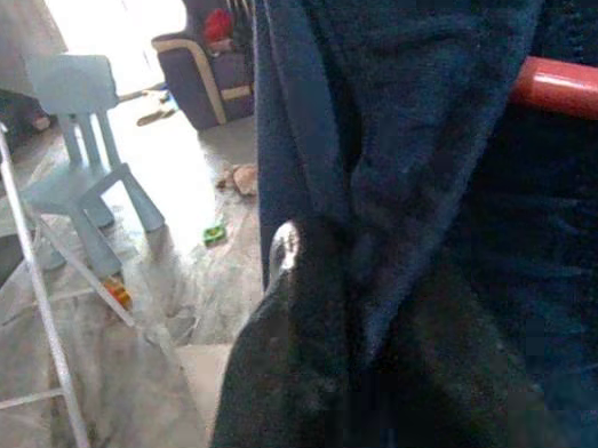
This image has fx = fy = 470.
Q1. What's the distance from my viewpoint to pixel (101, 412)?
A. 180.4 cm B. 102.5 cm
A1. B

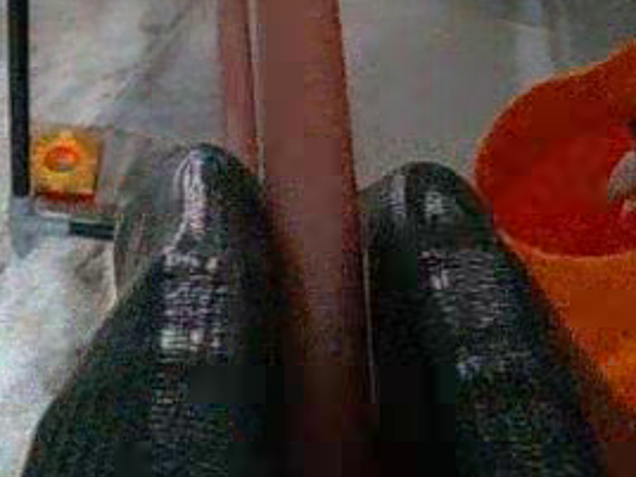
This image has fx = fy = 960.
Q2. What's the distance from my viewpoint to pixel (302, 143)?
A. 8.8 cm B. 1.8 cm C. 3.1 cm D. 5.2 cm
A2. A

